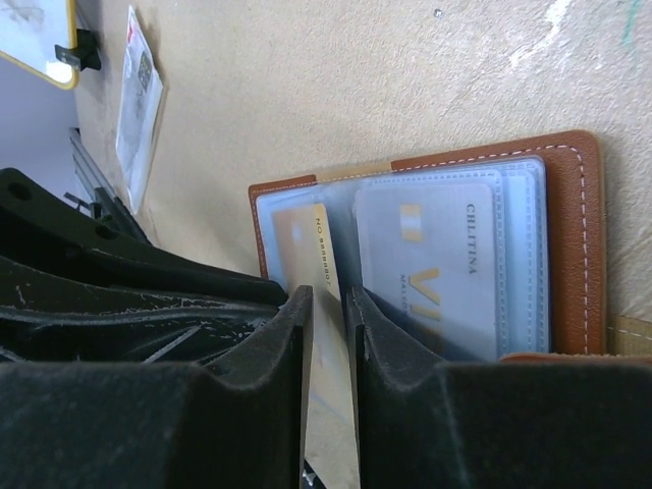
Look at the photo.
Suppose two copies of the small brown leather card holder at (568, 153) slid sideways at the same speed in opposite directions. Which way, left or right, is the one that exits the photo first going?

right

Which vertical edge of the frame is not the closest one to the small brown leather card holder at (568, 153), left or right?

left

